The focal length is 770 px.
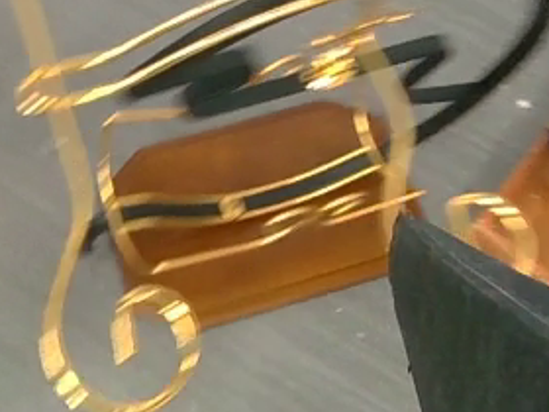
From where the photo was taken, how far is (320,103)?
23.23 inches

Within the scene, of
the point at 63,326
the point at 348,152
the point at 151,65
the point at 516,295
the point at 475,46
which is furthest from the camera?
the point at 475,46

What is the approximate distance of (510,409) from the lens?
104mm

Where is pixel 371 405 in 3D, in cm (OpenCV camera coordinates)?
(6.1, 12.9, 52.5)

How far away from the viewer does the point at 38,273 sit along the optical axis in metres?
0.527

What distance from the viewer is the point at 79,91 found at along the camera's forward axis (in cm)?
57.7

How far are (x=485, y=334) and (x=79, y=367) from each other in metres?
0.439

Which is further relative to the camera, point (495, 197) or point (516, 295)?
point (495, 197)

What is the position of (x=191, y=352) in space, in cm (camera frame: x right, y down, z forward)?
(-5.6, 9.6, 51.5)

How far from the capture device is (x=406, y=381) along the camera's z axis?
53.3cm

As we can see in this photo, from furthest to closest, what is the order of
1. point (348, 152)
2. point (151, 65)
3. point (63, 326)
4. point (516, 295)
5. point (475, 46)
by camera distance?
point (475, 46) → point (348, 152) → point (63, 326) → point (151, 65) → point (516, 295)

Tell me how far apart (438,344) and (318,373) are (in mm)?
408

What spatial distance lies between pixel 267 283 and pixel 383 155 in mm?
122

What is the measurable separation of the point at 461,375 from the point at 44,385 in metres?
0.434

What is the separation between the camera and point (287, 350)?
53.1cm

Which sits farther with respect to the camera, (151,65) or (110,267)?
(110,267)

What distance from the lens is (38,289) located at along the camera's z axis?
0.524 m

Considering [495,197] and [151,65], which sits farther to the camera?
[495,197]

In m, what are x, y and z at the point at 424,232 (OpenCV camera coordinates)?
(0.025, 0.004, 0.138)

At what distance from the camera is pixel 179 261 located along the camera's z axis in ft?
1.732

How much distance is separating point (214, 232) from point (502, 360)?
1.431 feet

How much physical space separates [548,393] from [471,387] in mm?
23

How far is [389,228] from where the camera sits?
0.555 metres
